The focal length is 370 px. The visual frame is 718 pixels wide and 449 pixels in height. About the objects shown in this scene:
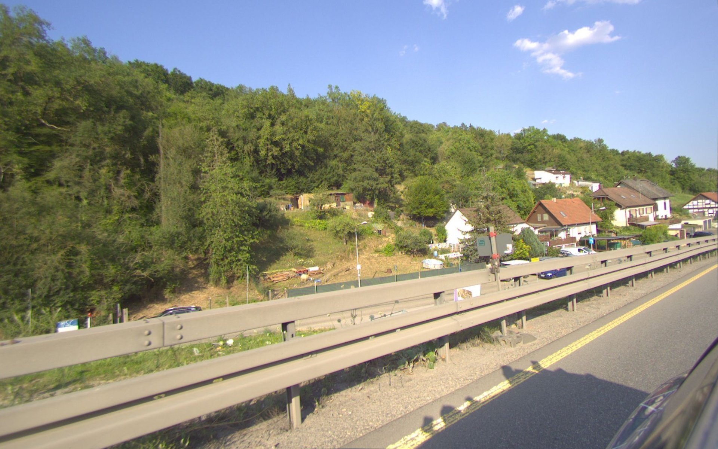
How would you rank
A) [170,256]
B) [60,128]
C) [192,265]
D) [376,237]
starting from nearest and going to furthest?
[170,256] < [192,265] < [60,128] < [376,237]

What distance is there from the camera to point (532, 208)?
2926 inches

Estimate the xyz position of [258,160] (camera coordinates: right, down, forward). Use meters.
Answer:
(-18.92, -11.36, 73.31)

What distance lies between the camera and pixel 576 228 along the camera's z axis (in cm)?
6598

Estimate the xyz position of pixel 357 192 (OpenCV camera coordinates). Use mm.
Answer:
(602, -5135, 72918)

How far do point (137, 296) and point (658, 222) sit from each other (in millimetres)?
85206

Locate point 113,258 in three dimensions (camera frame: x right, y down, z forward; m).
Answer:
(-19.36, 2.95, 29.86)

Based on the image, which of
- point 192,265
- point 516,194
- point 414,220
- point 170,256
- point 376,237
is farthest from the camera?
point 516,194

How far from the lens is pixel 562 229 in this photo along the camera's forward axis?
65.1 meters

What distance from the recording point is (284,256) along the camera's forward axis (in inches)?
1812

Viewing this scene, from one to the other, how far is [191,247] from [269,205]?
16.5m

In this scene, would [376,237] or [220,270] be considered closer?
[220,270]

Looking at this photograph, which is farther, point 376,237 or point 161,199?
point 376,237

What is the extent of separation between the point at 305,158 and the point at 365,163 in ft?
40.9

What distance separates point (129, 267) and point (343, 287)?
18.5 metres

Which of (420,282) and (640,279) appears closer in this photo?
(640,279)

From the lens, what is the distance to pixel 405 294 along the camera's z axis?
37.8 meters

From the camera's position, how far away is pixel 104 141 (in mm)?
38101

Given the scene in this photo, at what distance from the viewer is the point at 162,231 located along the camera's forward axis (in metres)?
32.0

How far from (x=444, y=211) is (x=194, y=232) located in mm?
47654

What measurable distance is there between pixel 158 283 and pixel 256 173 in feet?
111

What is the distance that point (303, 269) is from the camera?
42.5 m

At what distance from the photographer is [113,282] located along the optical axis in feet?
98.5
